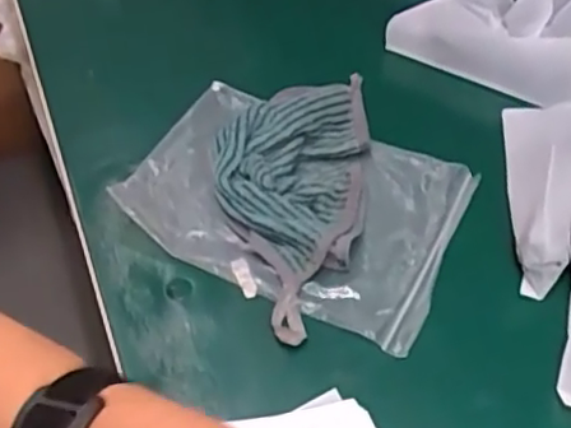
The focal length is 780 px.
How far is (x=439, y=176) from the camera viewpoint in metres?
0.52

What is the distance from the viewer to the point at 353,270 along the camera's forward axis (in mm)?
476

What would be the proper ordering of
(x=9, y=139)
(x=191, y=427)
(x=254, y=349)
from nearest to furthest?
(x=191, y=427), (x=254, y=349), (x=9, y=139)

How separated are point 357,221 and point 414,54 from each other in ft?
0.60

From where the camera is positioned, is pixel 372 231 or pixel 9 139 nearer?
pixel 372 231

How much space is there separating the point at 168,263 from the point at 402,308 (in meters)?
0.14

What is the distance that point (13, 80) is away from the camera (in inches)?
54.52

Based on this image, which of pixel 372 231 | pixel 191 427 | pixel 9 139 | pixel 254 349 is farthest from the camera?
pixel 9 139

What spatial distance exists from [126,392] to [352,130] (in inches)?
11.36

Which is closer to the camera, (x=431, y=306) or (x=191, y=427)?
(x=191, y=427)

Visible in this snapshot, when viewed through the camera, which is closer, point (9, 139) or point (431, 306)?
point (431, 306)

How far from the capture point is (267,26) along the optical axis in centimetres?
77.2

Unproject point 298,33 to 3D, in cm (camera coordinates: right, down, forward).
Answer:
(1.3, -17.6, 76.2)

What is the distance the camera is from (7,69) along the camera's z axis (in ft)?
4.51

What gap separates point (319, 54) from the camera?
0.77 meters

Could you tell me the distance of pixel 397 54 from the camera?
60.5 cm

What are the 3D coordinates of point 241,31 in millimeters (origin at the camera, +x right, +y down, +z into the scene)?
(-44, -185, 791)

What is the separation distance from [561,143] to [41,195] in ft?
4.08

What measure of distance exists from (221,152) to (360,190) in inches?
3.71

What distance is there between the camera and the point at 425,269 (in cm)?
47.4

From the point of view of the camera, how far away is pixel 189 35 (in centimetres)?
79.5

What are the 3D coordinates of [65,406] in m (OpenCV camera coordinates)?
(-0.085, 0.075, 0.304)

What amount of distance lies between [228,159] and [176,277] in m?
0.09
